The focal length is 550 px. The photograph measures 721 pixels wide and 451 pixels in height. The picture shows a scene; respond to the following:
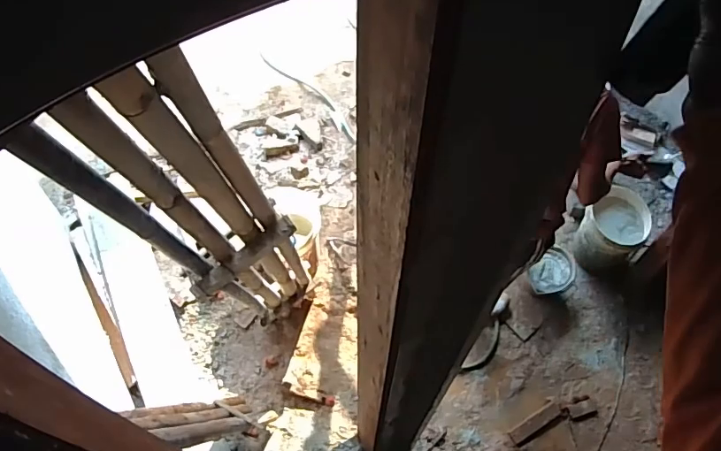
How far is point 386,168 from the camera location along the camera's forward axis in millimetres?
413

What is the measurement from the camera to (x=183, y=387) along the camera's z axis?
7.185 feet

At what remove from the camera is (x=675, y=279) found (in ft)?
1.00

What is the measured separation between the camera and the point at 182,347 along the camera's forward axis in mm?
2293

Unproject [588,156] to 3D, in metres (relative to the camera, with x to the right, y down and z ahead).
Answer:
(0.603, -0.194, 1.354)

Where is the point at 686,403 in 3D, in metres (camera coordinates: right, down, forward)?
(0.194, 0.102, 0.269)

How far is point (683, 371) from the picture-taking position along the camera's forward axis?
278 mm

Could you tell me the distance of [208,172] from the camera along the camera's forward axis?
0.93 m

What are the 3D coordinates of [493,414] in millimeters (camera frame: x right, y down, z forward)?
(560, 790, 2148)

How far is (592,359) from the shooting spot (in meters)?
2.29

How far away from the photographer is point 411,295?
1.746 feet

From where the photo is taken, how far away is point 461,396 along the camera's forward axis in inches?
86.82
